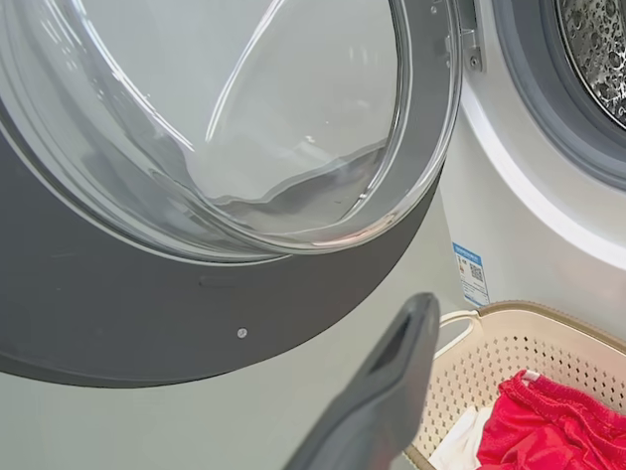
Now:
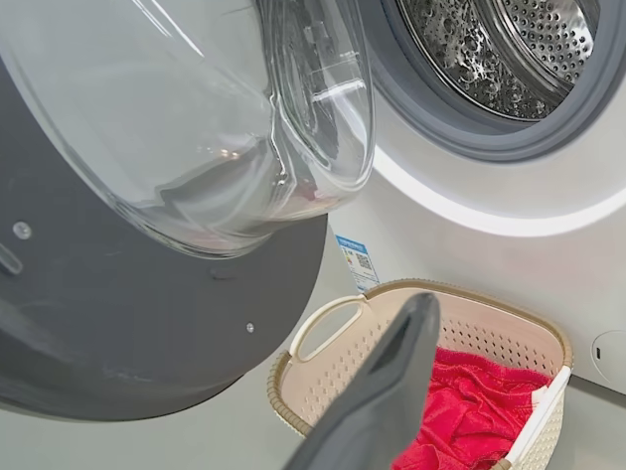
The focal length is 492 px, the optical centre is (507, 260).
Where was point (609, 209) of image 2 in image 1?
out of view
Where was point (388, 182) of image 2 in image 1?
[513, 194]
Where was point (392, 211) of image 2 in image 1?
[515, 228]
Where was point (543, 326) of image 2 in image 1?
out of view
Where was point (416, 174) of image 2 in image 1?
[547, 194]
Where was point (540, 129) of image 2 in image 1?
out of view
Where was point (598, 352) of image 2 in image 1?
out of view
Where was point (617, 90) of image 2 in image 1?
out of view
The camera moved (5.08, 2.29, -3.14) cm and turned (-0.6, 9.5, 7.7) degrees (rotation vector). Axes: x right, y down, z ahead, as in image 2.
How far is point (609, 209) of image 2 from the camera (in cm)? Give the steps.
Match in image 1: out of view, so can't triangulate
Depth: about 43.8 cm
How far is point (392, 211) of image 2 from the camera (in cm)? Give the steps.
Match in image 1: (515, 228)
Lens distortion: small
Corrected for the turn = (515, 228) rotated by (0.6, -9.5, -7.7) degrees = (428, 227)
Disparity in x = 428 - 392 = 36 px
Pixels from centre = 428 - 507 = -79 px
Depth = (focal length * move right - pixels from centre * move ahead) / disparity = (492 * 5.08 - (-79) * (-3.14)) / 36 = (2499.36 - 248.06) / 36 = 2251.3 / 36 = 62.5 cm
